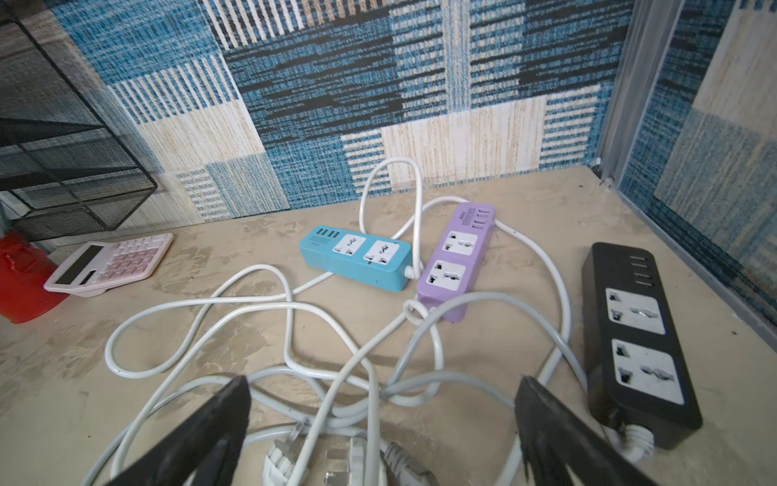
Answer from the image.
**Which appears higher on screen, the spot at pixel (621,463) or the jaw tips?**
The jaw tips.

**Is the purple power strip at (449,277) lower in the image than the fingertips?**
No.

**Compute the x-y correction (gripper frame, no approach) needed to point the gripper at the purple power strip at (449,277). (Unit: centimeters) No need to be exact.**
7 cm to the right / 7 cm down.

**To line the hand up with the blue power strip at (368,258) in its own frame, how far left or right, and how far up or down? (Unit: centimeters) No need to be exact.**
2 cm to the left / 8 cm down.

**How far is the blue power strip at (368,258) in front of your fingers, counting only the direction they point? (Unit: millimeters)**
220 mm.

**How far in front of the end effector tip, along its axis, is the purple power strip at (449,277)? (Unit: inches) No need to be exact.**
7 in.

